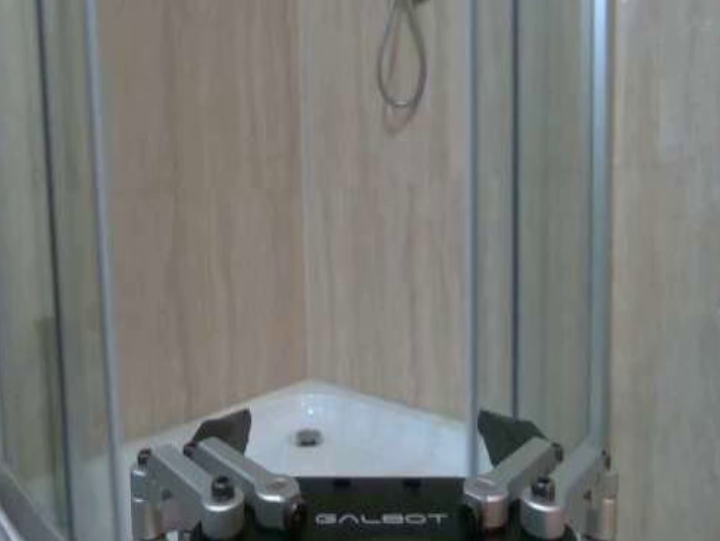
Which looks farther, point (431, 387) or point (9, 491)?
point (431, 387)

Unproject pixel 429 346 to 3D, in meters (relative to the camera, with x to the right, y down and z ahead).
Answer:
(0.180, 0.146, 1.243)

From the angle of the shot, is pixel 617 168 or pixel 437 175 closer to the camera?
pixel 617 168

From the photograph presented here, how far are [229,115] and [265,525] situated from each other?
4.221 ft

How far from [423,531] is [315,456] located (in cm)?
111.2

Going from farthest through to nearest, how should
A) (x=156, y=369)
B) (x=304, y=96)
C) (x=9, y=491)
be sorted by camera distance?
(x=304, y=96), (x=156, y=369), (x=9, y=491)

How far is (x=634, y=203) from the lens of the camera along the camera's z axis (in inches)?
35.98

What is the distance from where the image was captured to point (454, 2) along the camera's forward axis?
1.145 metres

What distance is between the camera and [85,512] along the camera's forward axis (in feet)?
2.191

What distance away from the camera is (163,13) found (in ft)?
3.788

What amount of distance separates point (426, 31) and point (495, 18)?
2.020 feet

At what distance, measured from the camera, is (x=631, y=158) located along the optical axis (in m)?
0.911

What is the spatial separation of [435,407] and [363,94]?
26.46 inches

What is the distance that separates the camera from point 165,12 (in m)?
1.158

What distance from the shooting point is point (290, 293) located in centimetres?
146.5

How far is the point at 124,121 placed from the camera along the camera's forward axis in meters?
1.082

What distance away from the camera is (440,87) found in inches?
47.36

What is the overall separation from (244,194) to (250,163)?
0.236 feet

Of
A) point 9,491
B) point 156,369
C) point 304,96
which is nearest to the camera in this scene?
point 9,491

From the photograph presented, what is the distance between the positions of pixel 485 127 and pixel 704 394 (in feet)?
1.898

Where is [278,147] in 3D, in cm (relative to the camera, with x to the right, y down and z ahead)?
(-24.7, -27.9, 142.9)

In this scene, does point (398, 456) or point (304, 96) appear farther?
point (304, 96)

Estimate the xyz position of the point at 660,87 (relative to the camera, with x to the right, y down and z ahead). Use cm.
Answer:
(54.5, -24.9, 87.7)
